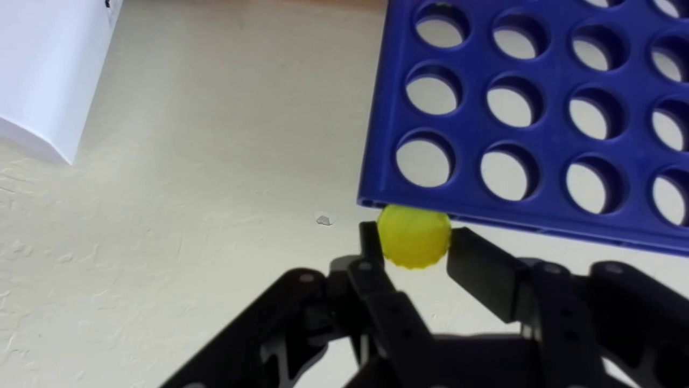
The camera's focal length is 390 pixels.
- Let me know whether the yellow disc exceeds 1 cm in width. True or false?
= true
- If you stretched a string from the blue upright grid rack at pixel (473, 129) straight to the yellow disc at pixel (413, 231), how long would it be (cm)?
= 5.1
